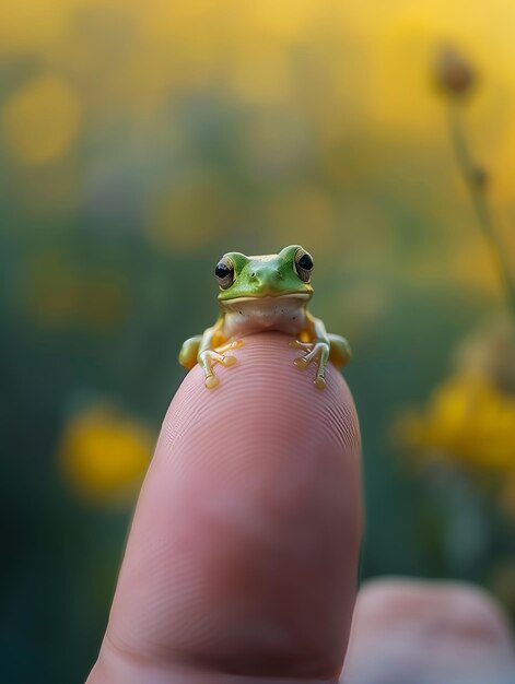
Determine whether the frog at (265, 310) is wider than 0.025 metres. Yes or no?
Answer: No
